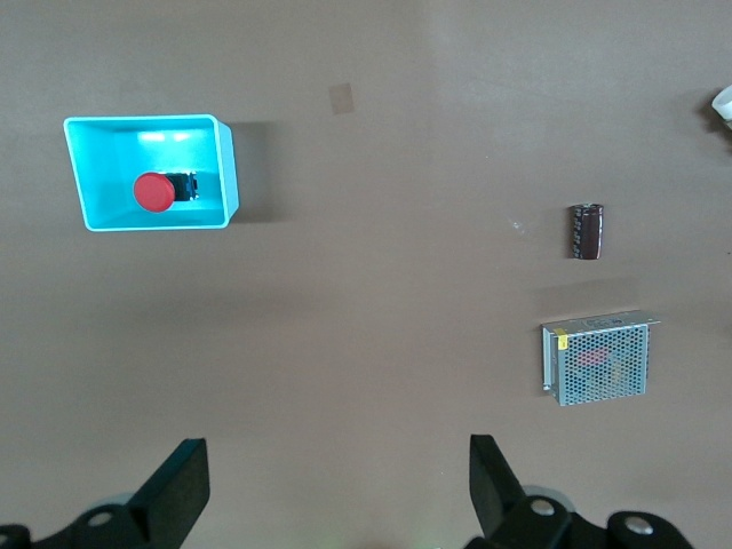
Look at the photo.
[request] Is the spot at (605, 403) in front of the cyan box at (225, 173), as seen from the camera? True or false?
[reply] False
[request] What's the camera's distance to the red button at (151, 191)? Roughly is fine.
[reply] I'd say 0.42 metres.
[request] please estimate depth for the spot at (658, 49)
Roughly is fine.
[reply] 0.47 metres, roughly.
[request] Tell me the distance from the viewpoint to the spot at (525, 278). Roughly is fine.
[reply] I'd estimate 0.54 metres.
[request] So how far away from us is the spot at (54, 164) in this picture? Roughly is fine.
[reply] 0.49 metres, roughly.
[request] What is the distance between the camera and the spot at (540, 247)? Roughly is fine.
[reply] Its depth is about 0.53 metres.
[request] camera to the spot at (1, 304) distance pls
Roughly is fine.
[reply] Estimated at 0.53 metres.
